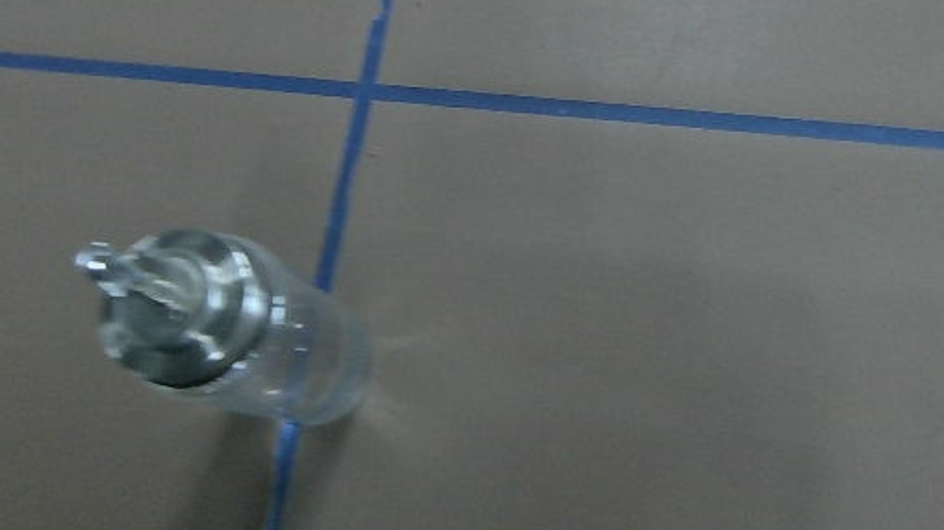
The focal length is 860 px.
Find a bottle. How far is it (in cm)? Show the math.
Pixel: (208, 317)
Endpoints: (201, 400), (240, 240)
Size in pixels = sqrt((240 - 201)^2 + (400 - 240)^2) = 165 px
True size: about 5.9 cm
Distance from the camera = focal length * true size / size in pixels = 860 * 5.9 / 165 = 30.8 cm
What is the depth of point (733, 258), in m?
0.45
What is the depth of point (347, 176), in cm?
47.4
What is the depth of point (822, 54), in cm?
48.0
